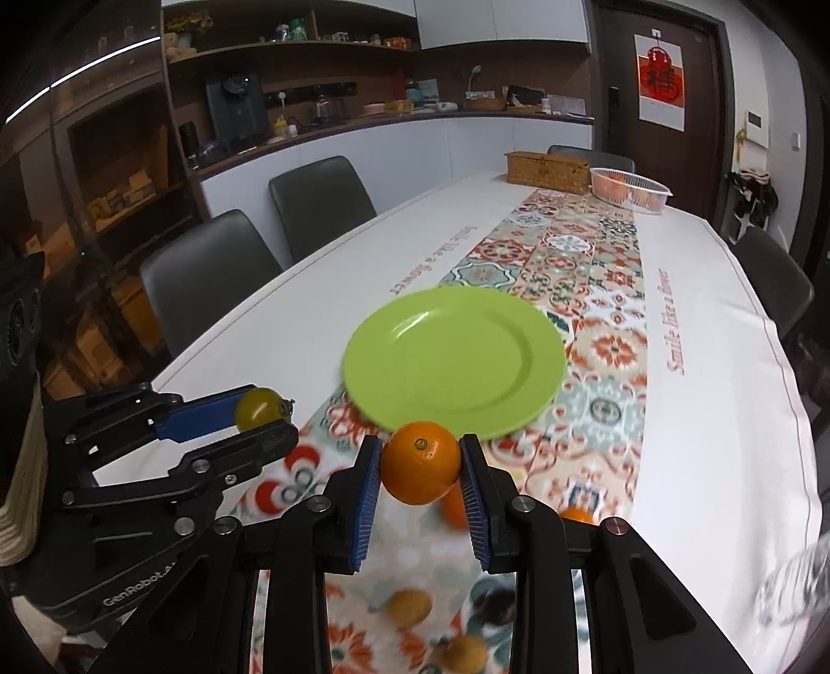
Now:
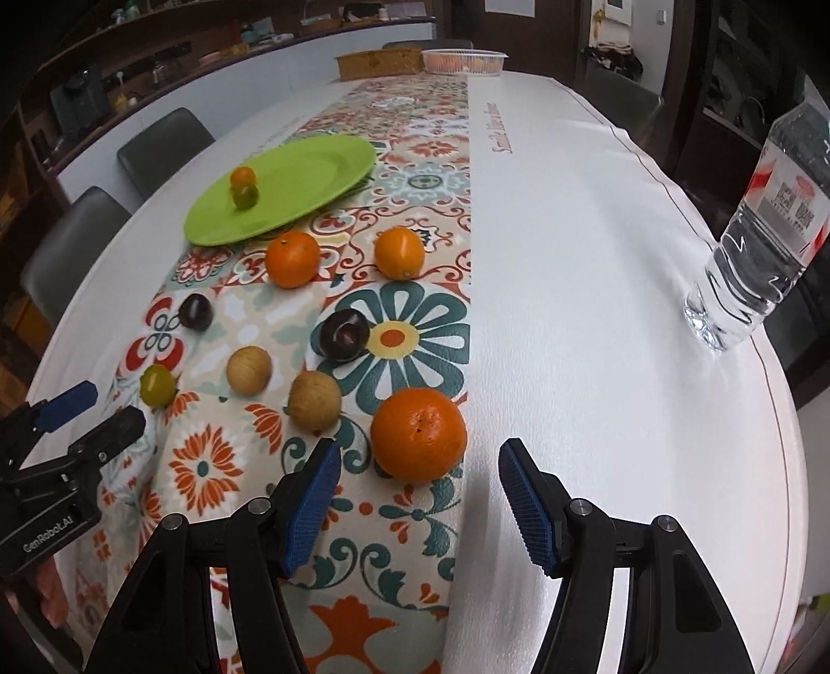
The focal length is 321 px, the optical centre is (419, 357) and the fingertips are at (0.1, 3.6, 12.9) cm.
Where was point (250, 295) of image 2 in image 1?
[416, 511]
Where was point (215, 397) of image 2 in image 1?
[364, 605]
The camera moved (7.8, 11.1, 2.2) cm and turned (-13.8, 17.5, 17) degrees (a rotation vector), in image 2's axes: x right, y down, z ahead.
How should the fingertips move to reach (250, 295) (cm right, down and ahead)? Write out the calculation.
Same point in image 1: (416, 511)
Lens distortion: too large to triangulate
Depth ≈ 20.9 cm
Right of the camera ≈ -12.4 cm
Down from the camera ≈ -4.5 cm
From the fingertips = (right, down, depth) − fingertips = (-12.4, -4.5, 20.9) − (0.1, 3.6, 12.9) = (-12.5, -8.1, 8.0) cm
Would closing now pinch that exact spot? no
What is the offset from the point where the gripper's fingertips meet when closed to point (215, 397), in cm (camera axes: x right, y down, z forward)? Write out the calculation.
Same point in image 1: (364, 605)
Lens distortion: too large to triangulate
Depth ≈ 16.7 cm
Right of the camera ≈ -12.6 cm
Down from the camera ≈ 2.5 cm
From the fingertips = (right, down, depth) − fingertips = (-12.6, 2.5, 16.7) − (0.1, 3.6, 12.9) = (-12.7, -1.1, 3.8) cm
Would closing now pinch that exact spot? no
